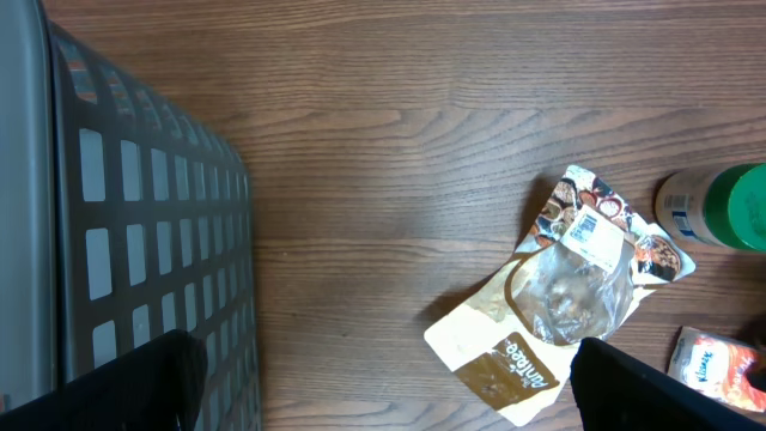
Q1. can u tell if the white label at (x=591, y=238) is left or right of gripper
A1. right

Q2. Looking at the image, is the bottle at (x=711, y=196) situated on the gripper's left or right?
A2. right

Q3. Would the hand remain short of the white label at (x=591, y=238) following a 40 cm forward move along its axis? Return a boolean.
A3. False

